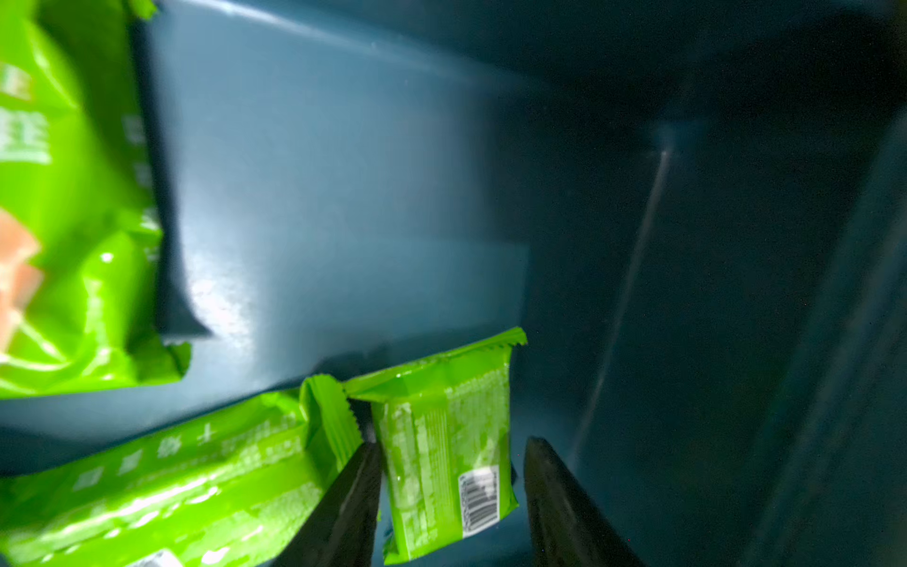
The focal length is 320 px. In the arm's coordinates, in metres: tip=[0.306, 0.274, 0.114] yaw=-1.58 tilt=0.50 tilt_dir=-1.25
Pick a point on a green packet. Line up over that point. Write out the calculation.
Green packet: pixel (437, 471)
Going straight down, the gripper lands at: (447, 453)
Offset right in the picture ≈ -0.004 m
Offset up in the picture ≈ -0.005 m
Picture right, in the arm's axes = (cos(yaw), sin(yaw)) = (cos(-1.58), sin(-1.58)) = (-0.009, -1.000)
Picture up, in the arm's axes = (-sin(yaw), cos(yaw)) = (1.000, -0.009)
Move = offset right * picture right + offset up * picture up = -0.004 * (-0.009, -1.000) + (-0.005) * (1.000, -0.009) = (-0.005, 0.004) m
Target = tip + move = (0.306, 0.274) + (-0.005, 0.004) = (0.301, 0.278) m
Length of the move = sqrt((-0.005)^2 + 0.004^2) = 0.006 m
Lined up before the move (within 0.02 m)? 0.006 < 0.02, so yes
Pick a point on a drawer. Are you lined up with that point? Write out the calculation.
Drawer: pixel (343, 196)
Going straight down, the gripper lands at: (447, 453)
Offset right in the picture ≈ -0.022 m
Offset up in the picture ≈ 0.071 m
Picture right, in the arm's axes = (cos(yaw), sin(yaw)) = (cos(-1.58), sin(-1.58)) = (-0.009, -1.000)
Picture up, in the arm's axes = (-sin(yaw), cos(yaw)) = (1.000, -0.009)
Move = offset right * picture right + offset up * picture up = -0.022 * (-0.009, -1.000) + 0.071 * (1.000, -0.009) = (0.071, 0.021) m
Target = tip + move = (0.306, 0.274) + (0.071, 0.021) = (0.377, 0.295) m
Length of the move = sqrt(0.071^2 + 0.021^2) = 0.074 m
Lined up (within 0.02 m)? 0.074 >= 0.02, so no
